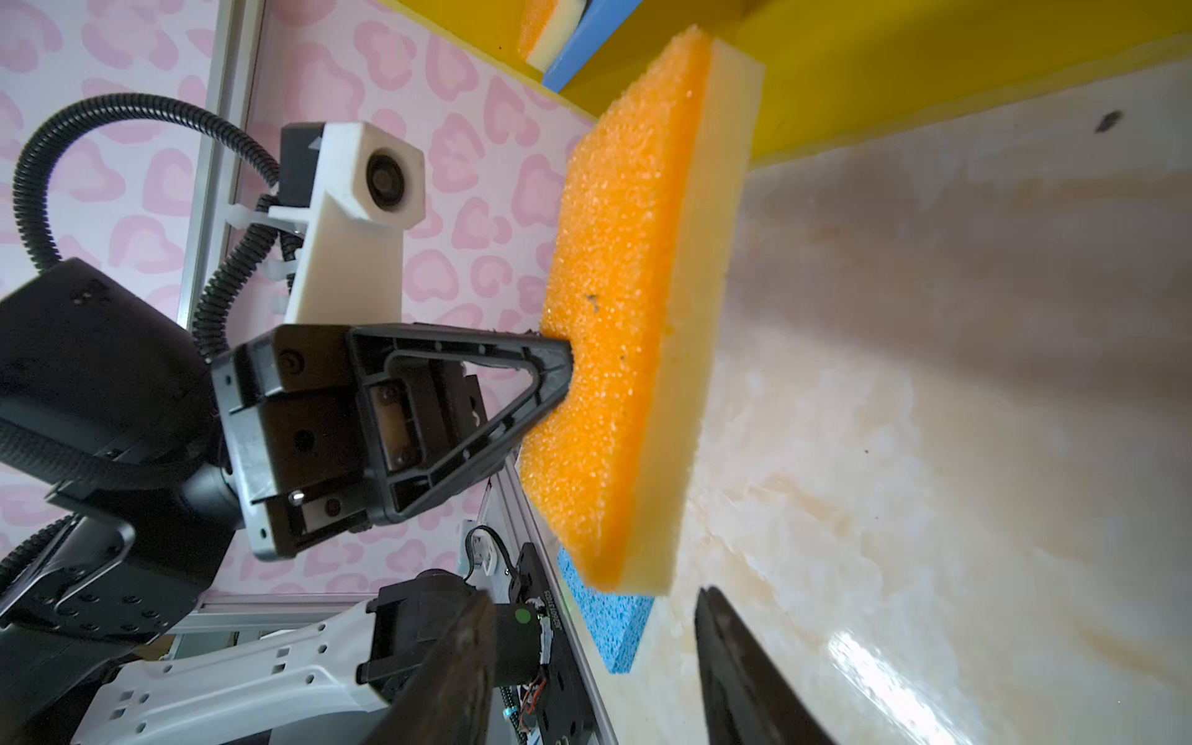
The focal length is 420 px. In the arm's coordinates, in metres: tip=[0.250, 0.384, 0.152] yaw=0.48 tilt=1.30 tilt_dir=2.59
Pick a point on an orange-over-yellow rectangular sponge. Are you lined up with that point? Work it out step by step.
Orange-over-yellow rectangular sponge: pixel (655, 169)
Where the gripper would land, going straight down: (928, 614)
Offset right in the picture ≈ 0.048 m, ignoring height (the point only appears left of the landing spot because of the viewpoint)
Offset up in the picture ≈ 0.081 m
Picture right, in the arm's axes = (cos(yaw), sin(yaw)) = (cos(0.48), sin(0.48)) = (0.887, 0.462)
Picture up, in the arm's axes = (-sin(yaw), cos(yaw)) = (-0.462, 0.887)
Move = offset right × picture right + offset up × picture up = 0.048 × (0.887, 0.462) + 0.081 × (-0.462, 0.887) = (0.005, 0.094) m
New position = tip + move = (0.250, 0.384) + (0.005, 0.094) = (0.255, 0.478) m
Distance to move = √(0.005² + 0.094²) = 0.094 m
Lined up (within 0.02 m)? 0.094 ≥ 0.02, so no
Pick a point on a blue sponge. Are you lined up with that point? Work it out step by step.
Blue sponge: pixel (614, 614)
Where the gripper would land, going straight down: (928, 614)
Offset right in the picture ≈ -0.195 m
Offset up in the picture ≈ 0.004 m
Picture right, in the arm's axes = (cos(yaw), sin(yaw)) = (cos(0.48), sin(0.48)) = (0.887, 0.462)
Picture up, in the arm's axes = (-sin(yaw), cos(yaw)) = (-0.462, 0.887)
Move = offset right × picture right + offset up × picture up = -0.195 × (0.887, 0.462) + 0.004 × (-0.462, 0.887) = (-0.175, -0.087) m
New position = tip + move = (0.250, 0.384) + (-0.175, -0.087) = (0.075, 0.297) m
Distance to move = √((-0.175)² + (-0.087)²) = 0.195 m
Lined up (within 0.02 m)? 0.195 ≥ 0.02, so no
